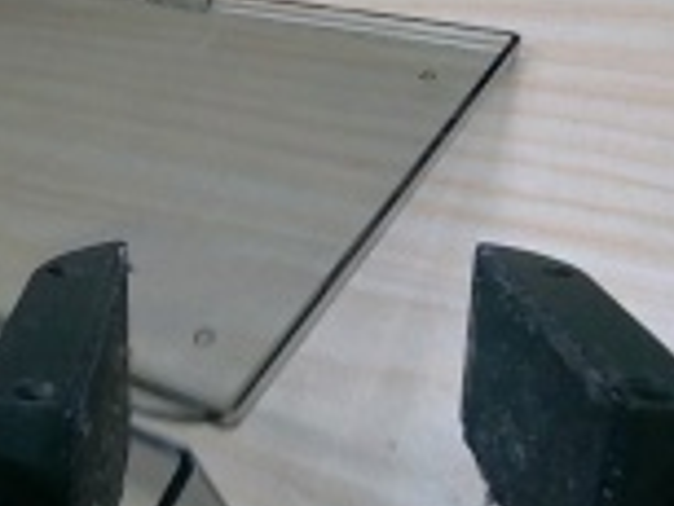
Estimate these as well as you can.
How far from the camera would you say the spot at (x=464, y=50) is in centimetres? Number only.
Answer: 22.1
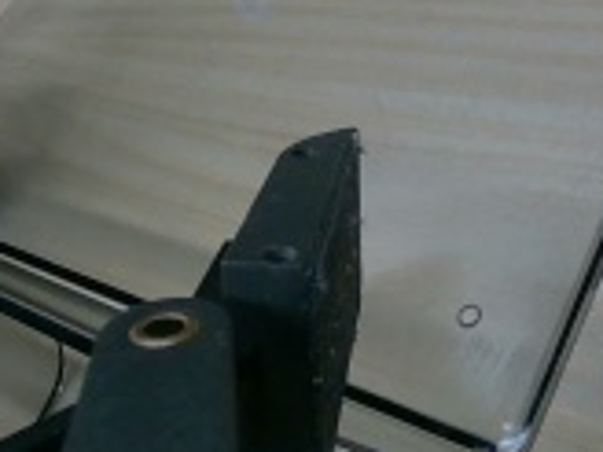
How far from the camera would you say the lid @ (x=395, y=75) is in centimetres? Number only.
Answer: 17.5
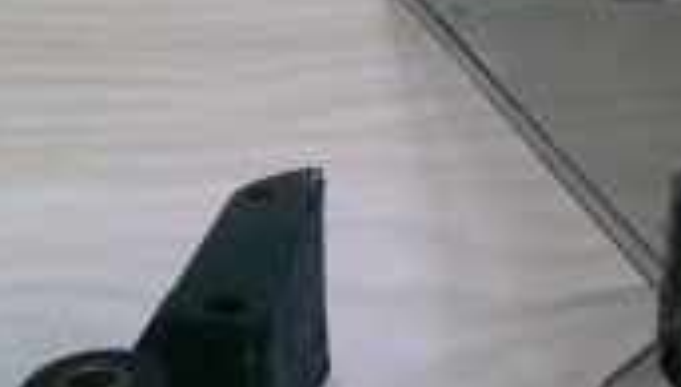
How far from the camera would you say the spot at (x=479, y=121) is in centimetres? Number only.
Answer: 21.5
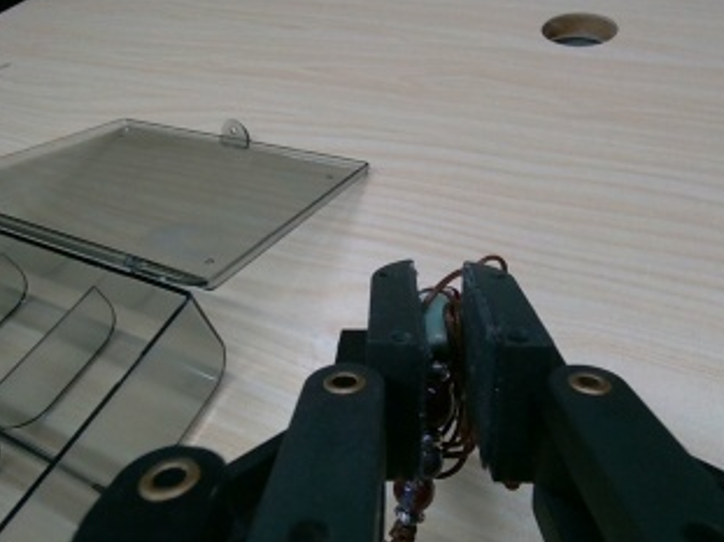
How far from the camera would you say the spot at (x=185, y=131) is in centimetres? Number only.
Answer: 32.7
